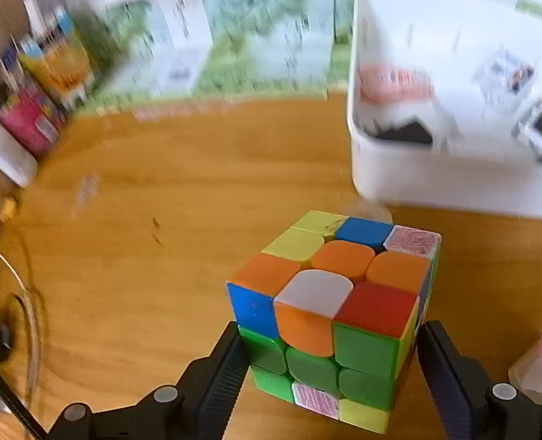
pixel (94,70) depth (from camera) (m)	0.394
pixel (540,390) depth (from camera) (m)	0.134
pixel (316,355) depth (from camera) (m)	0.091
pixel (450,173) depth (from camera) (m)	0.199
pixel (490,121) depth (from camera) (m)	0.285
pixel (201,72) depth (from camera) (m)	0.375
